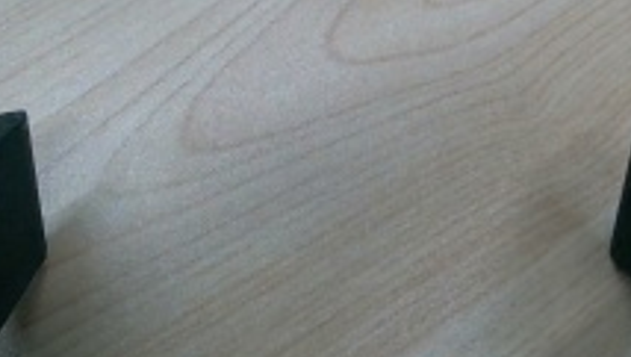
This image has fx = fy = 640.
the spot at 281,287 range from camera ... 3.8 inches.
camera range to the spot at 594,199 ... 4.2 inches.
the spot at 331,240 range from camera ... 3.9 inches.
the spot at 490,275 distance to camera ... 4.0 inches.
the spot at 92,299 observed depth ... 3.7 inches.
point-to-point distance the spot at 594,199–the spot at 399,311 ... 1.5 inches.
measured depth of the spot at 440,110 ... 4.4 inches.
